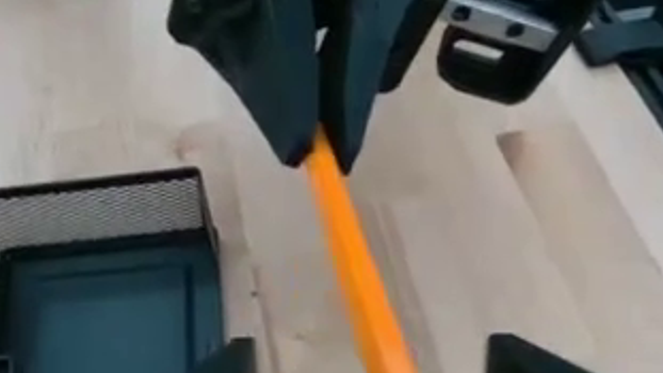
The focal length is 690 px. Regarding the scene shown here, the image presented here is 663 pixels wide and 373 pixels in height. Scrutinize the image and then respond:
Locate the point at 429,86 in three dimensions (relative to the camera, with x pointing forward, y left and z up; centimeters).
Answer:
(39.9, -5.5, 5.6)

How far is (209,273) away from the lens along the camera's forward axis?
1.044 feet

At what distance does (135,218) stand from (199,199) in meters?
0.033

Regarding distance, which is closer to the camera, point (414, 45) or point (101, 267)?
point (414, 45)

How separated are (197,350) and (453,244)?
0.429 feet

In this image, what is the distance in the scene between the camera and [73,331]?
300mm

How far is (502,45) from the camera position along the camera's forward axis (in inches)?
9.69

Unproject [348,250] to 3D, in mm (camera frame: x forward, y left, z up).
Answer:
(126, -3, -12)

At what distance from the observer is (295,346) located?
299 mm

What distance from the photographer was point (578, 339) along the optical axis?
304 mm

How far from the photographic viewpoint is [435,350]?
11.79 inches

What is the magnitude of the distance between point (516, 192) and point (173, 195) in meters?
0.170

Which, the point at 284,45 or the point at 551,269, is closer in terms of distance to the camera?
the point at 284,45

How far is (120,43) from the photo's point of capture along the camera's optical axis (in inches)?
16.51

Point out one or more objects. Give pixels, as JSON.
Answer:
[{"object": "thin orange pencil", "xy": [365, 327]}]

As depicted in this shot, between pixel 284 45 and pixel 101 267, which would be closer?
pixel 284 45

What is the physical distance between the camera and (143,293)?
0.312 m

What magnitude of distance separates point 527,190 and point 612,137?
6.3 centimetres
